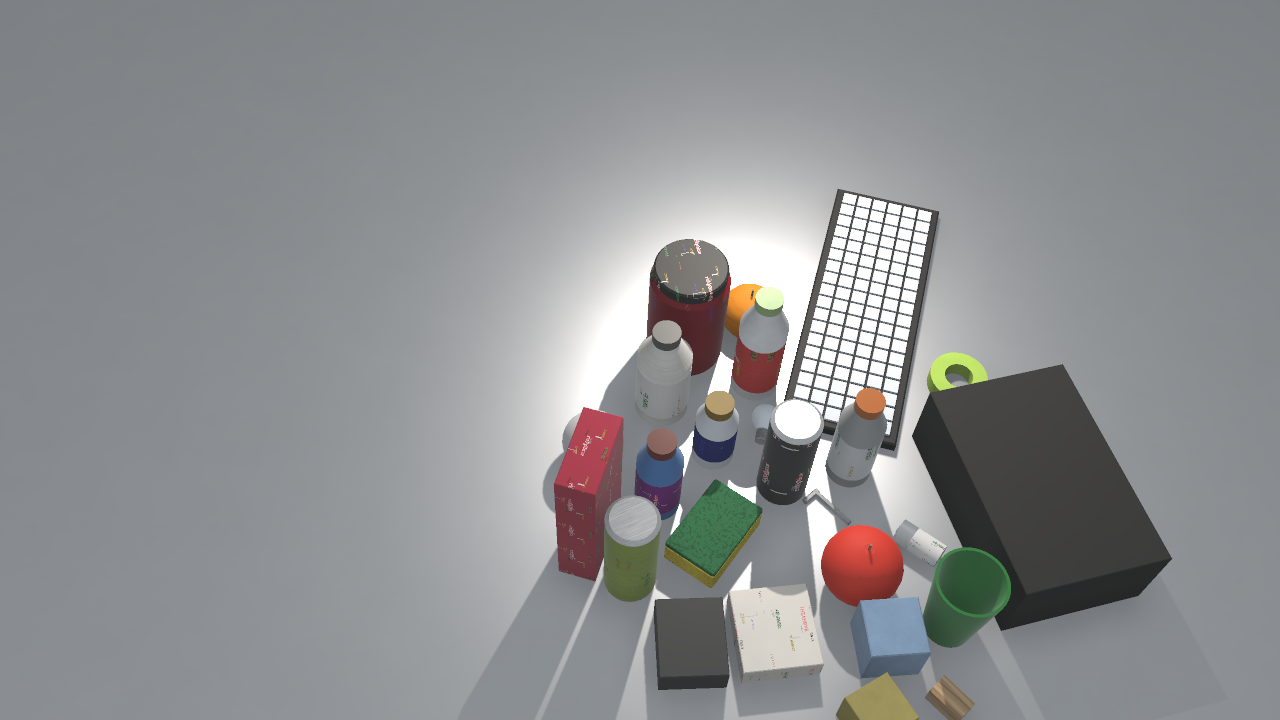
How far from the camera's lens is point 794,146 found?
1581 mm

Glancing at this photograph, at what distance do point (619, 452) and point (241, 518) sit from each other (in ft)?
1.36

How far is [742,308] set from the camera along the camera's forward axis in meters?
1.35

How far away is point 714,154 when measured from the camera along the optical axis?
1.57m

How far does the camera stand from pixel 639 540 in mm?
1100

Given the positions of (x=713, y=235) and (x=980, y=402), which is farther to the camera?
(x=713, y=235)

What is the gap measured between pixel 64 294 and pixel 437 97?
0.53m

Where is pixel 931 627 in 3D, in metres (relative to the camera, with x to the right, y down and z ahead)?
(0.286, 0.262, 1.174)

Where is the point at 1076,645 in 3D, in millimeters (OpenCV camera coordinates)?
(436, 285, 1196)

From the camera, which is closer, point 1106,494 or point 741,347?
point 1106,494

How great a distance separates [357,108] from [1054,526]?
1020 mm

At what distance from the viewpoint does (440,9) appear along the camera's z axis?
1.72 metres

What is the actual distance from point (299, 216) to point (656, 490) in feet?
1.99

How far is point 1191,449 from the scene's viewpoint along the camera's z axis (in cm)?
133.1

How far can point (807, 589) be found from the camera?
1.19m

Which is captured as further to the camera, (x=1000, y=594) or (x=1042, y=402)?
(x=1042, y=402)

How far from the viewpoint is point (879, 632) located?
1136 mm
